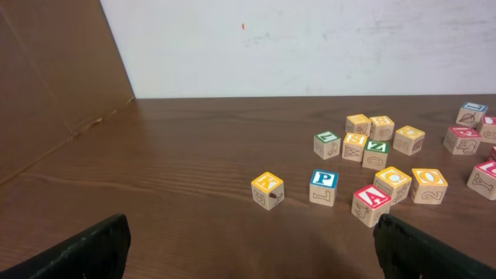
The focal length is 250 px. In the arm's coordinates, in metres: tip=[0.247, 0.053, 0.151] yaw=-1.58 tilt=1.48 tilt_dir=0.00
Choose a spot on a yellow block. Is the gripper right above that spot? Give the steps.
Yellow block: at (266, 190)
Spot straight below the gripper: below the picture
Gap right in the picture ~ 0.008 m
Gap up in the picture ~ 0.162 m
Picture right, in the arm's axes = (cos(yaw), sin(yaw)) = (cos(-1.58), sin(-1.58)) = (-0.009, -1.000)
Picture up, in the arm's axes = (-sin(yaw), cos(yaw)) = (1.000, -0.009)
Move = gap right * picture right + gap up * picture up = 0.008 * (-0.009, -1.000) + 0.162 * (1.000, -0.009) = (0.162, -0.009) m
New position = tip + move = (0.247, 0.053) + (0.162, -0.009) = (0.409, 0.044) m
Distance to move = sqrt(0.162**2 + (-0.009)**2) = 0.162 m
Lined up (within 0.02 m)? 0.162 >= 0.02, so no
